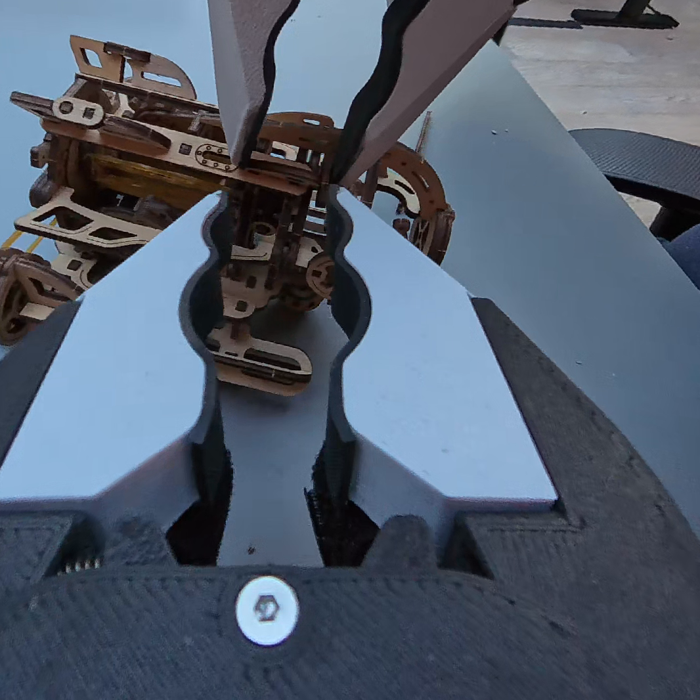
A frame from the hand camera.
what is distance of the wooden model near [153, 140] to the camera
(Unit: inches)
around 5.4 in
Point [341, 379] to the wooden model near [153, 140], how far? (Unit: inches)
around 4.0 in
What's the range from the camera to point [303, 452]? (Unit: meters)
around 0.192 m
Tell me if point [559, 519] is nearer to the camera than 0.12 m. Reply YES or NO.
YES
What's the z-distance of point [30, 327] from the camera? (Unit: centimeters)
around 15.5 cm
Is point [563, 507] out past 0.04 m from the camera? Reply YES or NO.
YES
